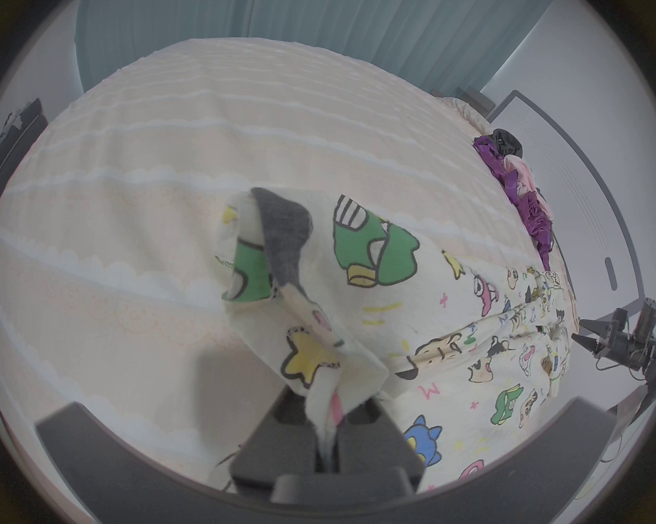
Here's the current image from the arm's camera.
measured depth of the surface at (388,165) (centimeters): 17.1
the surface at (239,146)/the surface at (481,238) farther from lens: surface at (481,238)
the surface at (259,397) depth (centimeters): 6.8
the surface at (261,377) range from camera (centimeters): 7.1
depth reading for the surface at (351,194) (centimeters): 13.5
